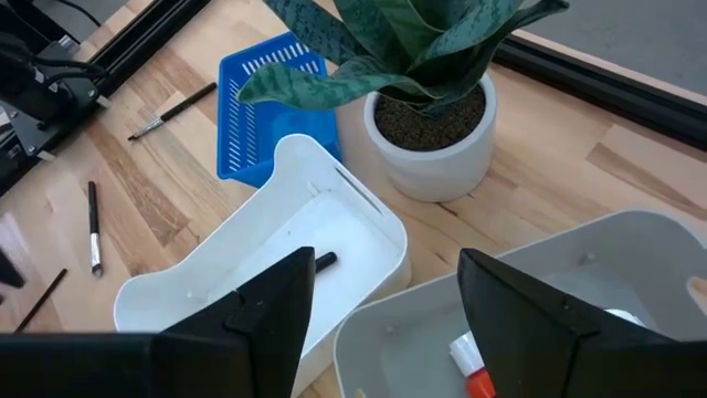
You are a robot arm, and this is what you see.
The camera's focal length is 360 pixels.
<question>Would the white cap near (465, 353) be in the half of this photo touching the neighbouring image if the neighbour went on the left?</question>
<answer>No</answer>
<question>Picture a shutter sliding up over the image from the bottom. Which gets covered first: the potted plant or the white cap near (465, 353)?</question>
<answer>The white cap</answer>
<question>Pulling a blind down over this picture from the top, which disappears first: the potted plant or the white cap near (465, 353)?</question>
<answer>The potted plant</answer>
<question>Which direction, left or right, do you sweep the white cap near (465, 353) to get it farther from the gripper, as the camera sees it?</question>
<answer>Right</answer>
